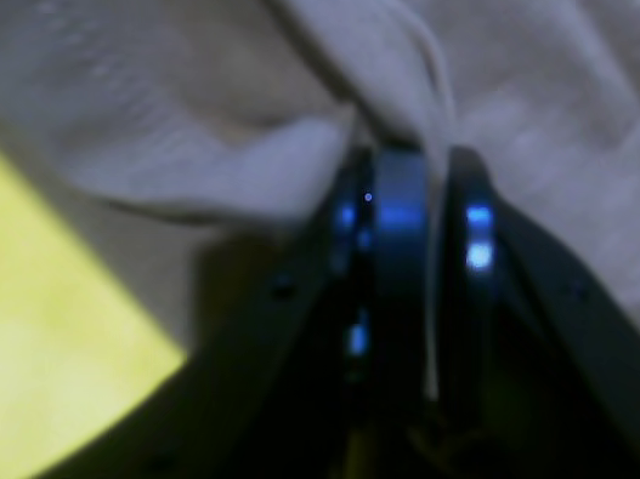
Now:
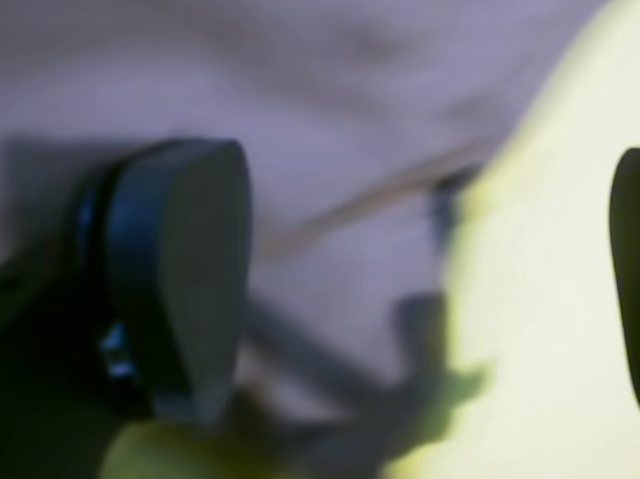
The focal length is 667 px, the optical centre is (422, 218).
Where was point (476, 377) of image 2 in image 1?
out of view
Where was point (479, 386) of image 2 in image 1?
out of view
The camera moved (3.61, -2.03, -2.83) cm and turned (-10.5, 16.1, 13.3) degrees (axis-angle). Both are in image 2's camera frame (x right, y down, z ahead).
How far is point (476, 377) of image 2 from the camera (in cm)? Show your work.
Same point in image 1: out of view, so can't triangulate
Estimated depth ≈ 22.1 cm
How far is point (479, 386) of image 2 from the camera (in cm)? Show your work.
Same point in image 1: out of view, so can't triangulate
Estimated depth ≈ 22.1 cm
